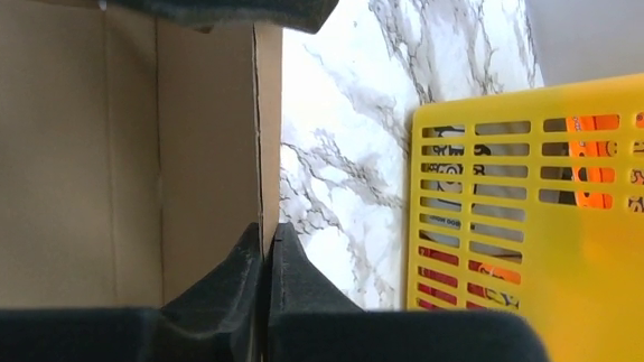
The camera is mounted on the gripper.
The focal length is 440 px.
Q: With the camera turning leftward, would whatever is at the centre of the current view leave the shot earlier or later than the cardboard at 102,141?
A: earlier
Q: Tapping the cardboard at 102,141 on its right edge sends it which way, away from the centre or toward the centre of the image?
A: away from the centre
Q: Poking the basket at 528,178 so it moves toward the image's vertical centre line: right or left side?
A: right
